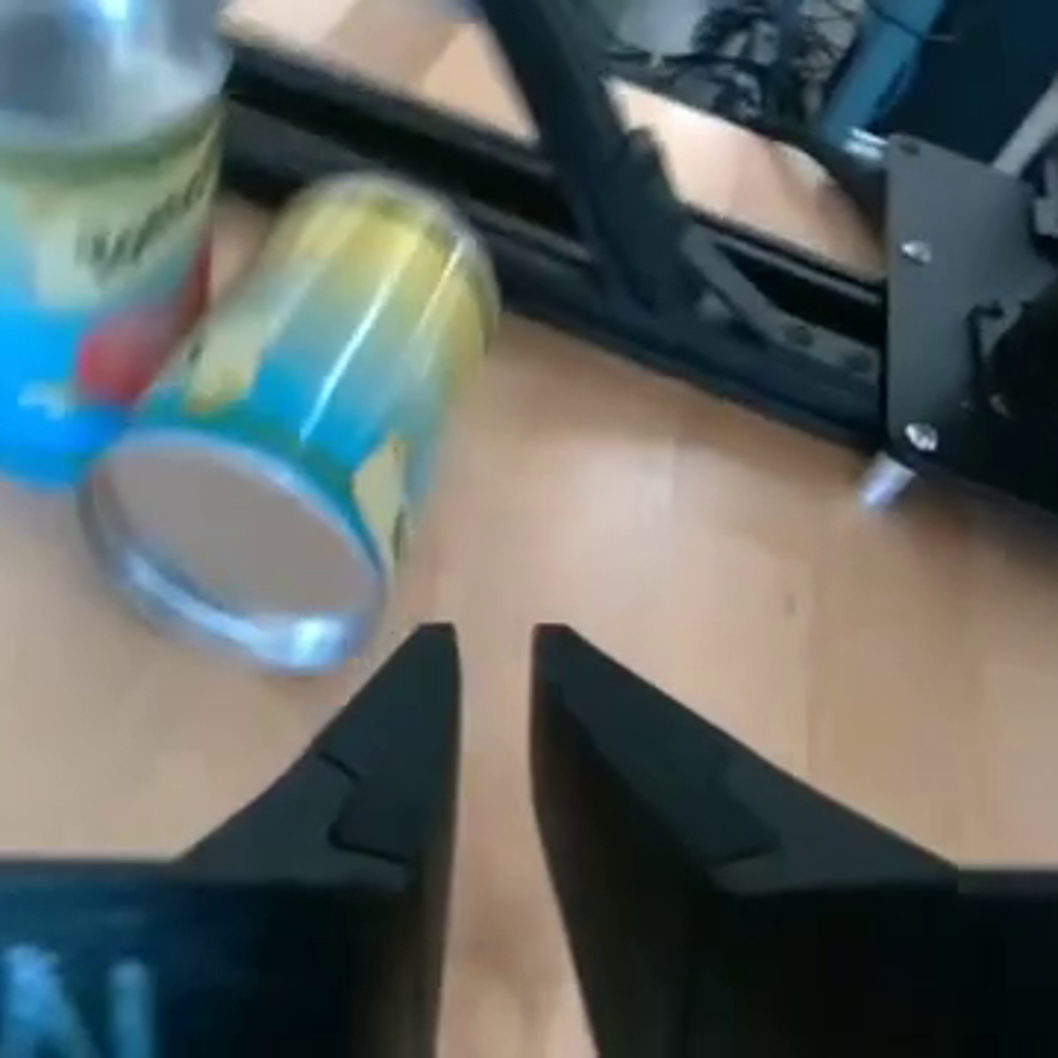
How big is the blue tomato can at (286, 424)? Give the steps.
Real size ~ 11.7 cm
Endpoints: (194, 636), (392, 181)
Size in the image = sqrt((392 - 194)**2 + (636 - 181)**2) = 496 px
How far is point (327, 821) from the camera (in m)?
0.063
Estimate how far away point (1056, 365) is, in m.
0.285
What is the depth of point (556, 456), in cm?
28.1
